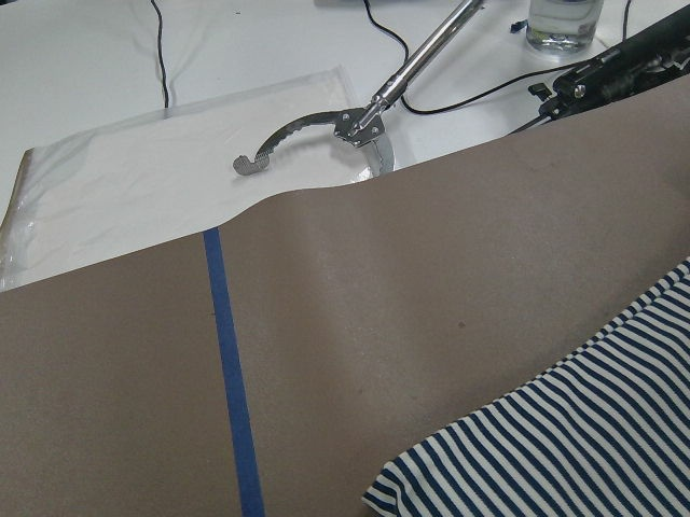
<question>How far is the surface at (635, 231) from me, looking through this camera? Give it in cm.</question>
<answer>27.6 cm</answer>
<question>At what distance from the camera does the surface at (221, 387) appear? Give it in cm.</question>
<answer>26.1 cm</answer>
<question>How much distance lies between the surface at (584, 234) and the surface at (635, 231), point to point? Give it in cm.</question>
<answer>2.7 cm</answer>
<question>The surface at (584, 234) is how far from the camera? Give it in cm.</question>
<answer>27.9 cm</answer>
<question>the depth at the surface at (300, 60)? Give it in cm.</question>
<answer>59.2 cm</answer>
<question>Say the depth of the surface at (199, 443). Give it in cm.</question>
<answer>24.6 cm</answer>
